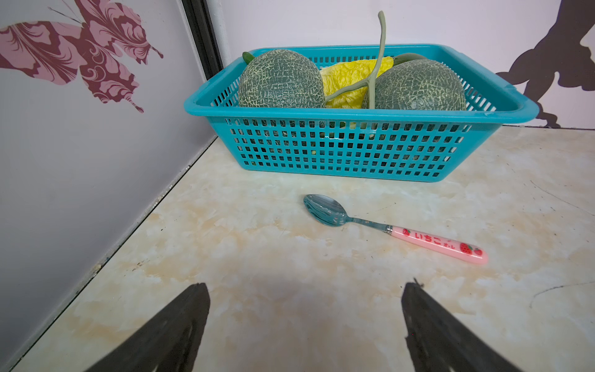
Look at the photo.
How far is the pink-handled spoon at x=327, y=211 displaced sideways from the gripper fingers?
A: right by 1 inch
B: left by 1 inch
Answer: A
Estimate depth: the pink-handled spoon.
A: 5 inches
B: 9 inches
Answer: B
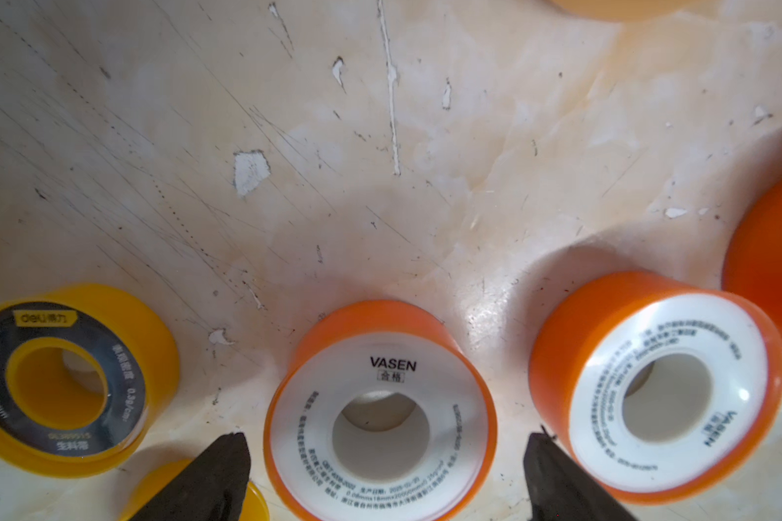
Estimate depth: the orange-rimmed spool at x=373, y=490.
A: 4 inches
B: 10 inches
C: 16 inches
D: 6 inches
Answer: A
